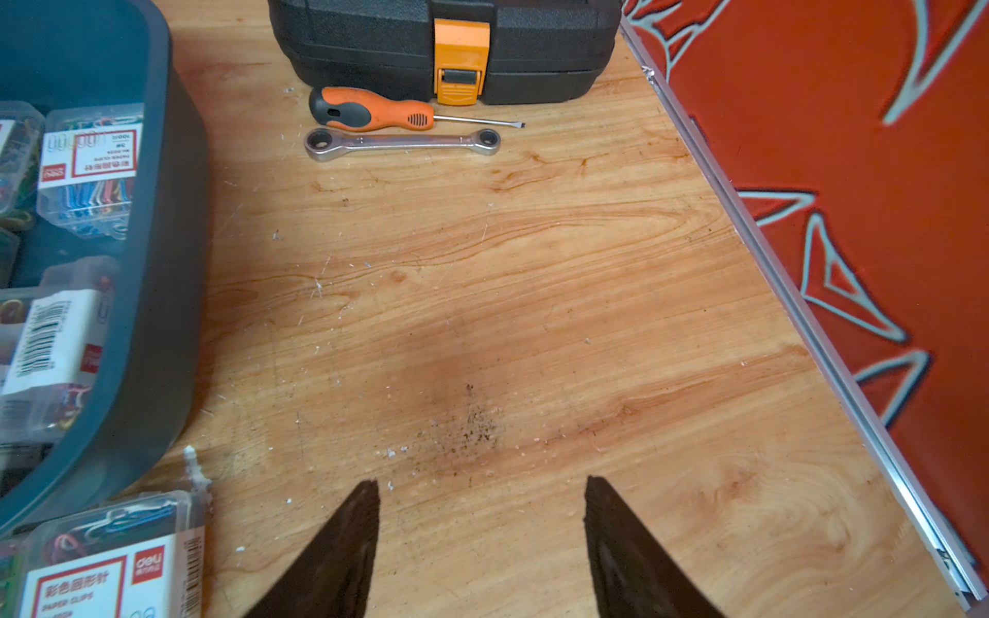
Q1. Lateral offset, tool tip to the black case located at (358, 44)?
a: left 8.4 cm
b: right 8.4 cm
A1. a

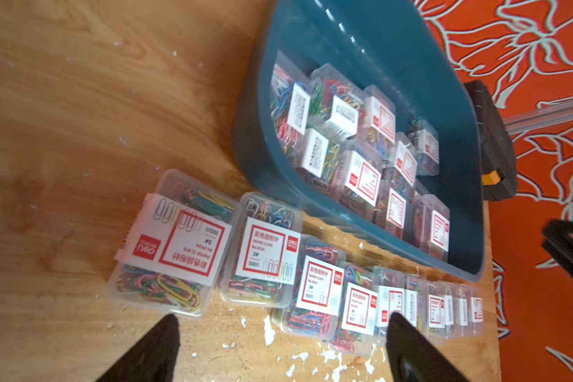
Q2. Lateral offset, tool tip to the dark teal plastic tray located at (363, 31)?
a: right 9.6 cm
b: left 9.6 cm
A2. a

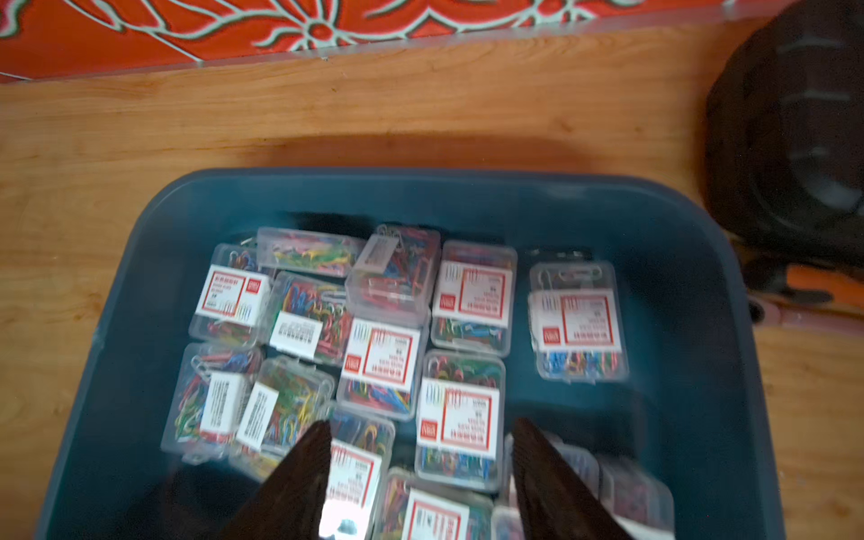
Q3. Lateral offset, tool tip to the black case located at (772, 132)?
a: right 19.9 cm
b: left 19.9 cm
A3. a

